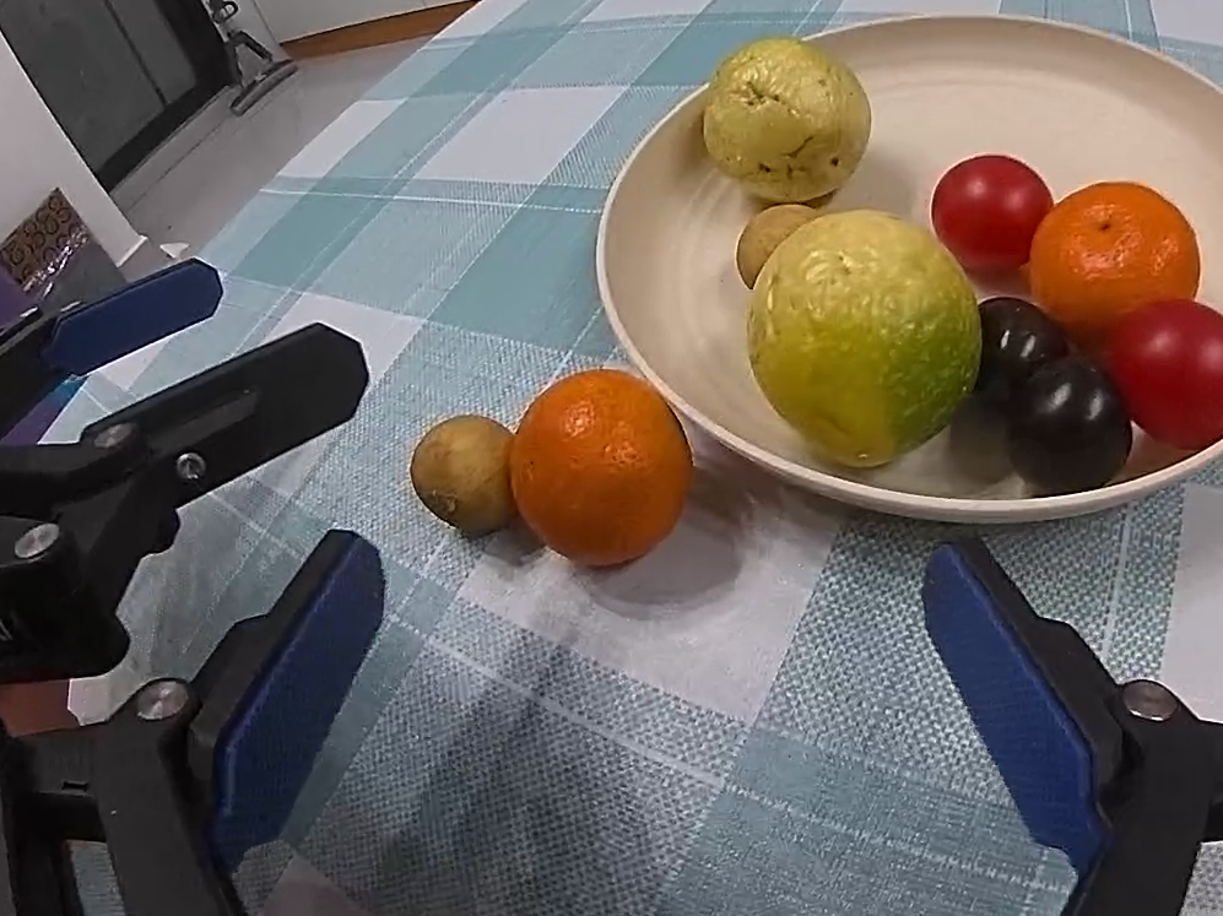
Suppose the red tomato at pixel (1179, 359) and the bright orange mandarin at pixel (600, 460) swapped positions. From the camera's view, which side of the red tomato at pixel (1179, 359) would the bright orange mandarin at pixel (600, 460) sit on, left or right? right
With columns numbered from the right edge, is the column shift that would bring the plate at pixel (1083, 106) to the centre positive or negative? positive
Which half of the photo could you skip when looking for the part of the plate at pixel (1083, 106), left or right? left
